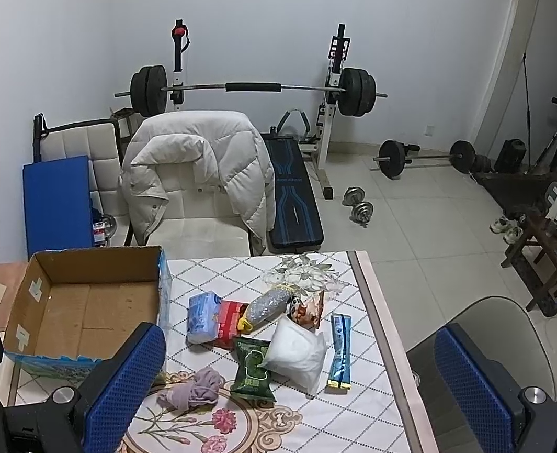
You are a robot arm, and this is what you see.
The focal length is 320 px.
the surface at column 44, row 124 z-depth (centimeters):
105.8
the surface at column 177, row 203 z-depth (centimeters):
126.2
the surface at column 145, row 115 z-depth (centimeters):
179.9
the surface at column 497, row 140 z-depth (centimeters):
261.5
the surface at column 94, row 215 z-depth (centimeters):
124.0
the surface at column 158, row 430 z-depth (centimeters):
46.1
